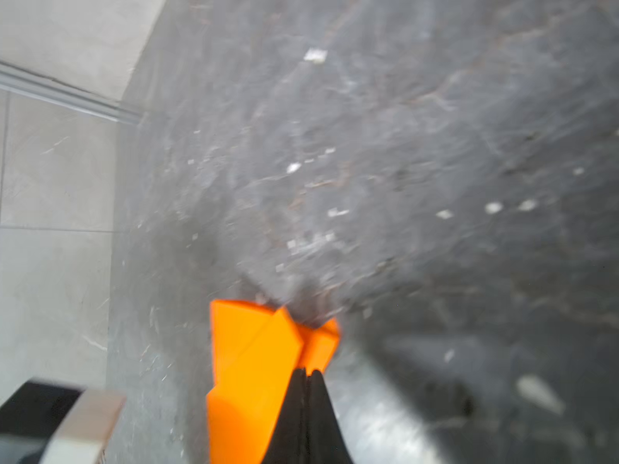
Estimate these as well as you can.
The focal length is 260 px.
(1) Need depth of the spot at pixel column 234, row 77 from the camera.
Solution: Approximately 0.194 meters
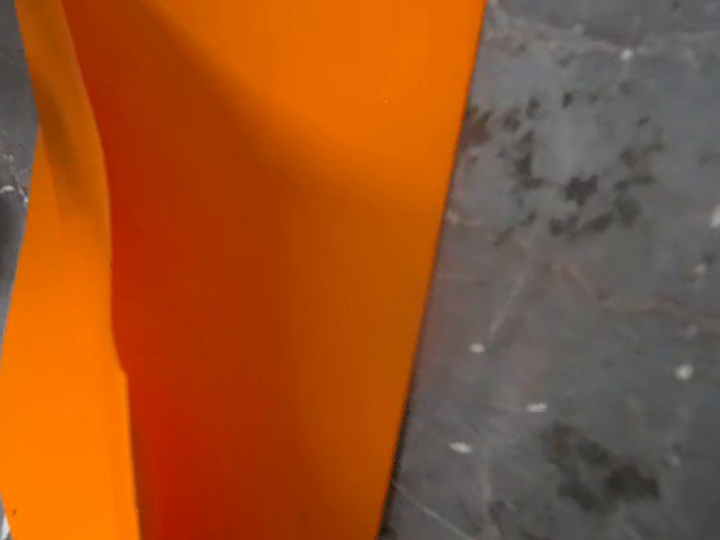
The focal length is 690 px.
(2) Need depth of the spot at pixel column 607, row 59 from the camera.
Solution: Approximately 0.099 meters
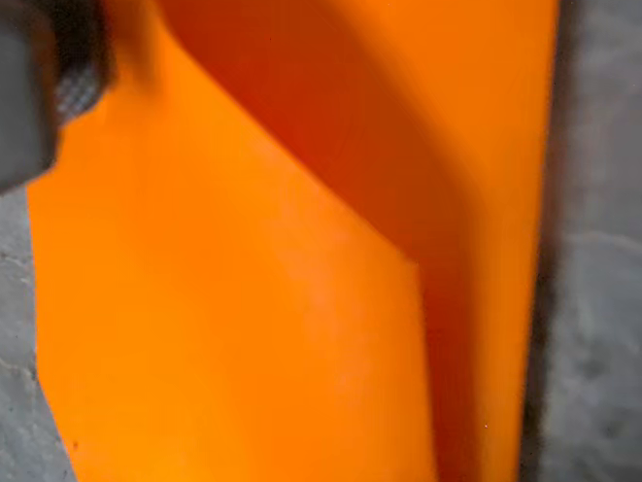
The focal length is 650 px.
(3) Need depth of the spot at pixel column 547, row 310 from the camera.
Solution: Approximately 0.066 meters
